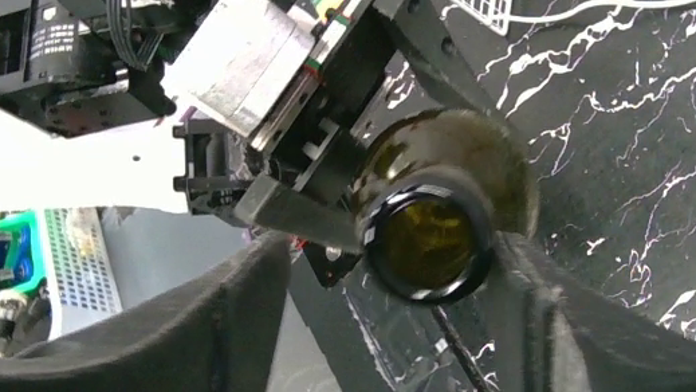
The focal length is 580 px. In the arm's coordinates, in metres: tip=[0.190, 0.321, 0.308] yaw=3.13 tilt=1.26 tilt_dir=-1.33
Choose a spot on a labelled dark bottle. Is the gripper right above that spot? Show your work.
Labelled dark bottle: pixel (444, 189)
Spot straight below the gripper: (682, 309)
Gap right in the picture ≈ 0.023 m (measured in the arm's xy plane; from this camera angle, the point appears left of the landing spot)
Gap up in the picture ≈ 0.008 m
Picture right, in the arm's axes = (cos(yaw), sin(yaw)) = (cos(3.13), sin(3.13)) = (-1.000, 0.012)
Picture up, in the arm's axes = (-sin(yaw), cos(yaw)) = (-0.012, -1.000)
Move = gap right * picture right + gap up * picture up = 0.023 * (-1.000, 0.012) + 0.008 * (-0.012, -1.000) = (-0.023, -0.008) m
Target = tip + move = (0.190, 0.321) + (-0.023, -0.008) = (0.167, 0.313) m
Length of the move = sqrt((-0.023)^2 + (-0.008)^2) = 0.024 m
Lined up (within 0.02 m)? 0.024 >= 0.02, so no
